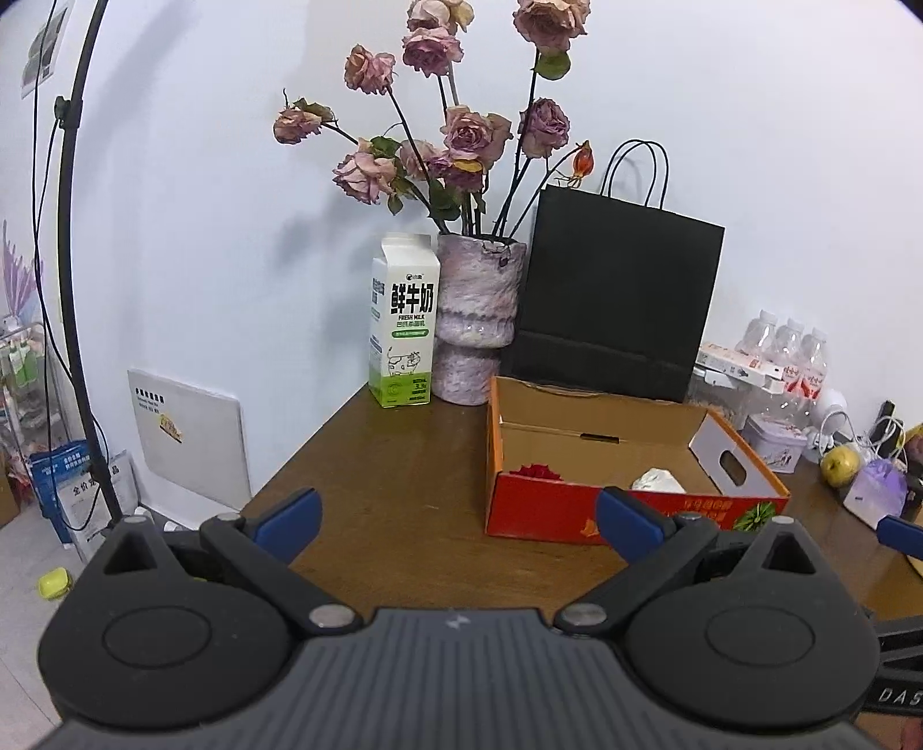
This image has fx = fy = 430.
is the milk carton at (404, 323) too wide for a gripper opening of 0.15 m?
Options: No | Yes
No
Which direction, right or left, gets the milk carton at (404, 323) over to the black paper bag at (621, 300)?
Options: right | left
right
